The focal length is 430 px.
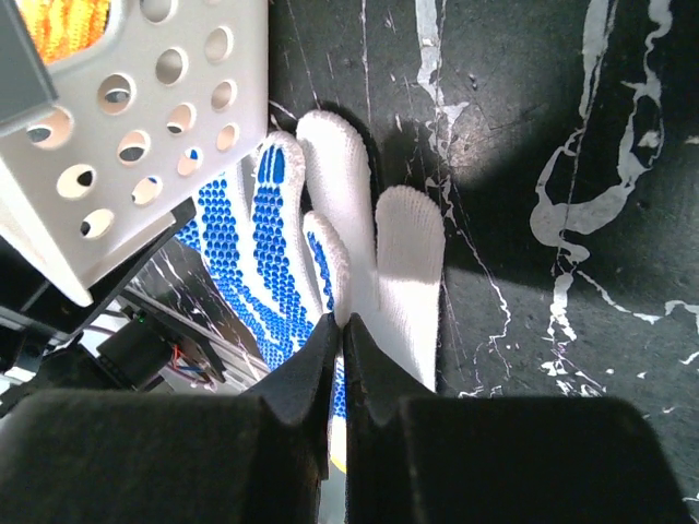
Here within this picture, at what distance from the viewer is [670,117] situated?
0.264ft

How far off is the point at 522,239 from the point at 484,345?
0.054m

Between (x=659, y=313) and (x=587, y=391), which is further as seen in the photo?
(x=587, y=391)

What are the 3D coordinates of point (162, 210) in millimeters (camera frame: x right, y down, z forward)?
(-55, -16, 124)

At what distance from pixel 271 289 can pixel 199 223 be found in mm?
43

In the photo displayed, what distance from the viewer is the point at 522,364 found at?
15.1 cm

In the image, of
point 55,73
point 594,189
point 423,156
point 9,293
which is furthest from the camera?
point 9,293

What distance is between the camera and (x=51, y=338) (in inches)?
7.21

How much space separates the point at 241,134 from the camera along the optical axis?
0.458 ft

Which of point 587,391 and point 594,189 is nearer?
point 594,189

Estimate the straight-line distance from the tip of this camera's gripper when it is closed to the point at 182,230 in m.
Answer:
0.094

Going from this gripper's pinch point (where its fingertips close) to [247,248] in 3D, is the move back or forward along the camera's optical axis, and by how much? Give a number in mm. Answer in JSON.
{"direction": "forward", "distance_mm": 33}

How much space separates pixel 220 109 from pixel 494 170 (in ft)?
0.259

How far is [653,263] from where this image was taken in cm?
10.0

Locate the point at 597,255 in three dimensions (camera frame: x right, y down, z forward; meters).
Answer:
(0.063, -0.003, 0.107)

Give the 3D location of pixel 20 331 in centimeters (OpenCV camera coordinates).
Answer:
(-13.8, 2.7, 17.7)

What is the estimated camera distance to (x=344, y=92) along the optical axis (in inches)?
4.91

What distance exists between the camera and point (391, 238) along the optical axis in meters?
0.143

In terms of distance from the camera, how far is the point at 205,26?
102mm

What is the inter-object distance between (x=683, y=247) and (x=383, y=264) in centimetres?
8.5

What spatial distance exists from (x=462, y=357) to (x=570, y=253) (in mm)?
73

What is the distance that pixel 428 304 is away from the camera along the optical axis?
15.3 cm

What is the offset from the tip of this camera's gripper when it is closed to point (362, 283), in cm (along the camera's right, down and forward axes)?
(0.7, -1.3, 0.9)

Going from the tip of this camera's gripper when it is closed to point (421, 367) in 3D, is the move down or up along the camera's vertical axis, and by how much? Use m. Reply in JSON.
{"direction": "down", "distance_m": 0.022}

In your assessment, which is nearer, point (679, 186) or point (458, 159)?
point (679, 186)

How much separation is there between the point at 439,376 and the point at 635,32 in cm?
14.7

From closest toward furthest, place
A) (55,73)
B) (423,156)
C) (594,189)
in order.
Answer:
(55,73) < (594,189) < (423,156)
